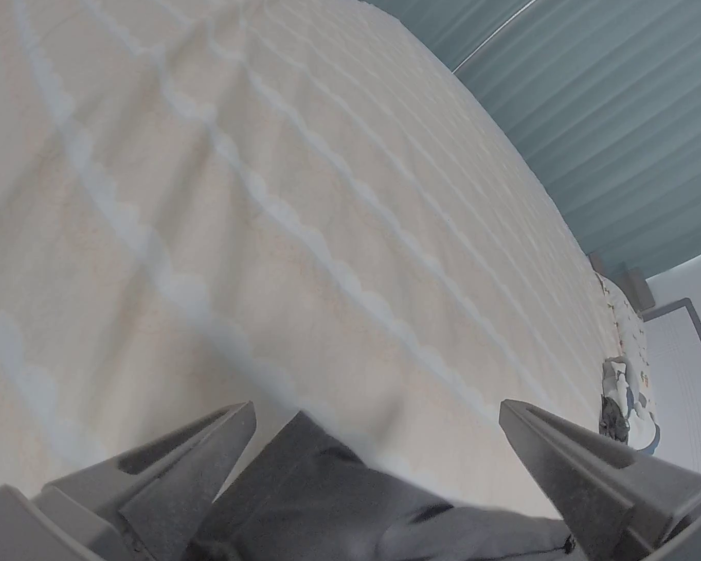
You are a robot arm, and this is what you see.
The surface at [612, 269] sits 128 cm from the camera.
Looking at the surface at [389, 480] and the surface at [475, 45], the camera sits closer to the surface at [389, 480].
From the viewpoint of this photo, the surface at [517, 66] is 91 cm away.
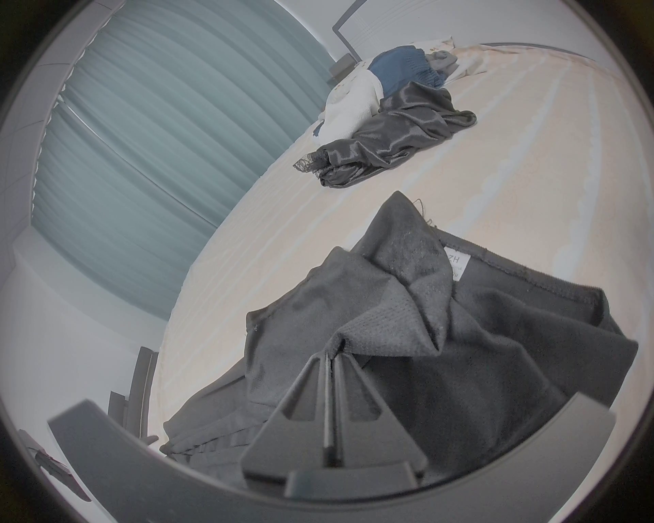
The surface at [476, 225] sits 10 cm from the camera.
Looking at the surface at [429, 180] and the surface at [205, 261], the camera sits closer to the surface at [429, 180].
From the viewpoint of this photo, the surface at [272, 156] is 129 cm away.
